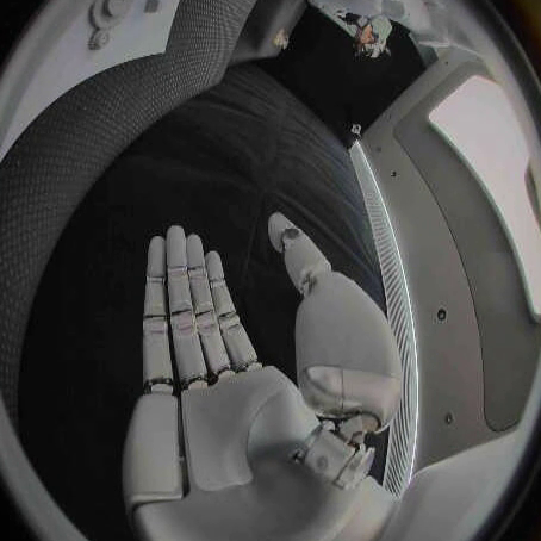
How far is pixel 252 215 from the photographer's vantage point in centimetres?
80.3

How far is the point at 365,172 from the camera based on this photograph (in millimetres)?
2286

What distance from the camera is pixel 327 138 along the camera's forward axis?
6.629 ft

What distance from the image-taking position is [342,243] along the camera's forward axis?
1288mm

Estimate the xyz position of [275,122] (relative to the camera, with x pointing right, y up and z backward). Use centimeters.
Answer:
(6.4, 114.7, -130.9)

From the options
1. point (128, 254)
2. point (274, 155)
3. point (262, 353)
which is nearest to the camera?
point (128, 254)

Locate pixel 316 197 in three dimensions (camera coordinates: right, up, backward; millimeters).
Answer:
(381, 485, -1252)

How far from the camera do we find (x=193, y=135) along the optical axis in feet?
2.428

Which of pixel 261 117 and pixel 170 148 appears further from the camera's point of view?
pixel 261 117

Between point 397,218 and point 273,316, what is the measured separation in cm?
230.3

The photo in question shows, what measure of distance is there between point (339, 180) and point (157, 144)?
70.43 inches

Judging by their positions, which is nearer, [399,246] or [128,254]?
[128,254]

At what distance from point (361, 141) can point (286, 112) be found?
198.1 cm

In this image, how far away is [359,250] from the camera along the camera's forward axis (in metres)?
1.461

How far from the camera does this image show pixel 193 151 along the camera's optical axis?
2.326 ft

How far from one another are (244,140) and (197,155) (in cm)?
40.4

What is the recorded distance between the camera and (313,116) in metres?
2.059

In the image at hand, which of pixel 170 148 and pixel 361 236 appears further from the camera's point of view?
pixel 361 236

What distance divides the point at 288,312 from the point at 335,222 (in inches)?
35.65

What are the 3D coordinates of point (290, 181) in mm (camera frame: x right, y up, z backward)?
(146, 519, -1104)

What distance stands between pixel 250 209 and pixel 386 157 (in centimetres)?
270.8

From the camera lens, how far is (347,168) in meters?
2.087

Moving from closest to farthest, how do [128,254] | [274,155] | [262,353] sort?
1. [128,254]
2. [262,353]
3. [274,155]
